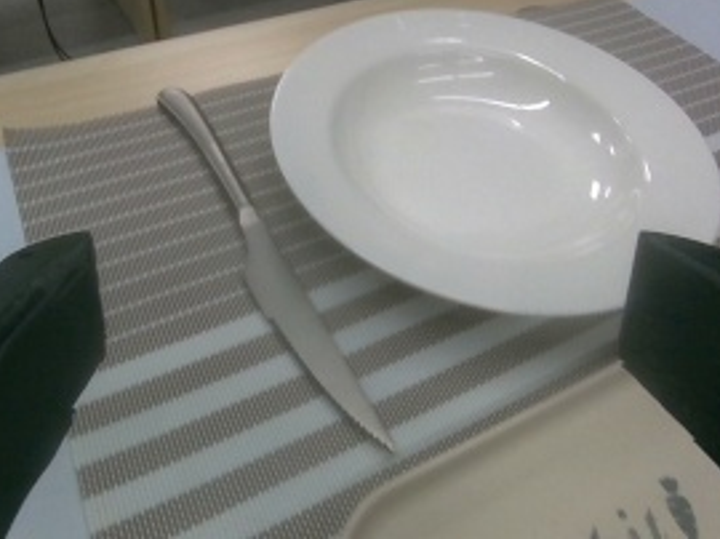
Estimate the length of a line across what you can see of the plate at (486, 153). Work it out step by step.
True size ≈ 20.4 cm
Edge pixels: (279, 90), (714, 235)
Apparent size = √((714 − 279)² + (235 − 90)²) = 459 px
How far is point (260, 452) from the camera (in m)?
0.208
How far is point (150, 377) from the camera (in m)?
0.224
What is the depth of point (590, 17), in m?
0.417
